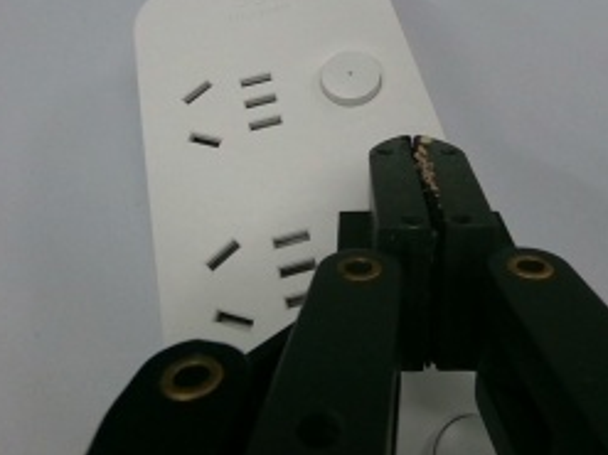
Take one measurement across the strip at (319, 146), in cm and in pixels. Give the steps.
Physical size ≈ 6.7 cm
Edges: (147, 164), (443, 134)
Apparent size = sqrt((443 - 147)^2 + (164 - 134)^2) = 298 px
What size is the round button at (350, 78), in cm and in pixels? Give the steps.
Physical size ≈ 1.4 cm
Edges: (321, 78), (380, 78)
Apparent size = 380 - 321 = 59 px
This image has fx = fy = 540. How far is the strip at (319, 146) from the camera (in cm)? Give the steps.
Distance from the camera = focal length * physical size / apparent size = 540 * 6.7 / 298 = 12.1 cm
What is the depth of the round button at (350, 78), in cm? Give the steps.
Distance from the camera = focal length * physical size / apparent size = 540 * 1.4 / 59 = 12.8 cm
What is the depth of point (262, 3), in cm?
14.0
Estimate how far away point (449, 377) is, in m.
0.087
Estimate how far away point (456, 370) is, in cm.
8.0
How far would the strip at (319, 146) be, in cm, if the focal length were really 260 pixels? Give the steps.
Distance from the camera = focal length * physical size / apparent size = 260 * 6.7 / 298 = 5.8 cm
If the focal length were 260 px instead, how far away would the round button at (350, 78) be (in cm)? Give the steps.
Distance from the camera = focal length * physical size / apparent size = 260 * 1.4 / 59 = 6.2 cm
